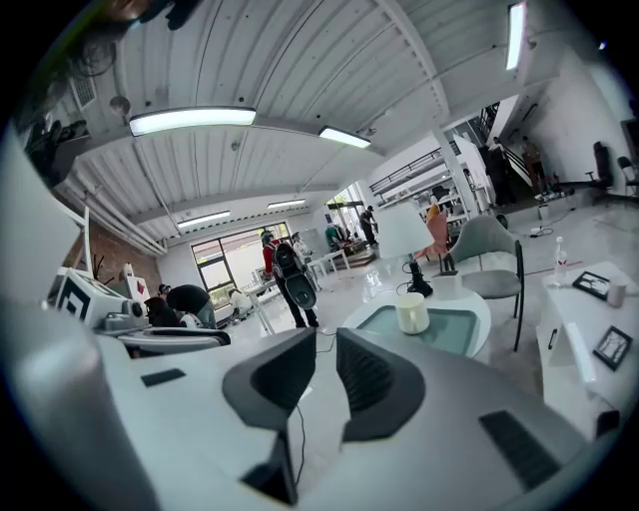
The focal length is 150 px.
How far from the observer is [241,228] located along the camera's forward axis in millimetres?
4524

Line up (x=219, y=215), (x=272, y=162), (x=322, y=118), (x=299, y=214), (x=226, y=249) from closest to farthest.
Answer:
(x=322, y=118) < (x=272, y=162) < (x=219, y=215) < (x=226, y=249) < (x=299, y=214)

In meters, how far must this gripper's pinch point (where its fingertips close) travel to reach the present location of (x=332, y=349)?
1.604

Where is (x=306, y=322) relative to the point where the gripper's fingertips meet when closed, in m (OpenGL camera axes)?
(-0.264, -0.935, -1.962)

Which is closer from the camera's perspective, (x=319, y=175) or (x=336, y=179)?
(x=319, y=175)

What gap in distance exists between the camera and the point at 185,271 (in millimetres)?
3445

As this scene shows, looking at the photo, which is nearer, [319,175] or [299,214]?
[319,175]

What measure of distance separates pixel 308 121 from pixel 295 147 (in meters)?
0.598

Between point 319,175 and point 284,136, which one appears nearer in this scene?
point 284,136

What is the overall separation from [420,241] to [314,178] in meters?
3.878

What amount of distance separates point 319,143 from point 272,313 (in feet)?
12.127

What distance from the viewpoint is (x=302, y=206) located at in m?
4.988

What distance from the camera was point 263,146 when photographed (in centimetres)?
206.1

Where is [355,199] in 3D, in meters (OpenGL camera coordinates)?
(1.124, 2.007, -5.191)

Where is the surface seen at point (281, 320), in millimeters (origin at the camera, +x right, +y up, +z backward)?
(-818, -1242, -2640)

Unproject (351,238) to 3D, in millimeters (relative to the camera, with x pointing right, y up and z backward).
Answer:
(934, 574, -5101)

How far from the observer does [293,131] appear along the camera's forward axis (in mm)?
1742

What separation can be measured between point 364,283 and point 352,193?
3.581 m

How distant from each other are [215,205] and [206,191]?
16.90 inches

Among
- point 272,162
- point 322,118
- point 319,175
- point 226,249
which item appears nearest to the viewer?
point 322,118

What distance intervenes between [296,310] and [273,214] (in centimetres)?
384.6

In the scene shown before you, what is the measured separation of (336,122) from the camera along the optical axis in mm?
2081

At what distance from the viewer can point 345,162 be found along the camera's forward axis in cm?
352.5

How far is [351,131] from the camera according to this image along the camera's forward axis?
2.433 meters

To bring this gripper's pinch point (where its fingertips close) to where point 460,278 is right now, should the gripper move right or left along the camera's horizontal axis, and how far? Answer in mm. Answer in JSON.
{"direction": "right", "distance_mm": 476}

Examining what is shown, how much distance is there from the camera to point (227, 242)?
430.8 cm

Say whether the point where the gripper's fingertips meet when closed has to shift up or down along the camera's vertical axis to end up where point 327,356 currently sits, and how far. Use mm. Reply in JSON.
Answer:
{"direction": "down", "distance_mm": 967}
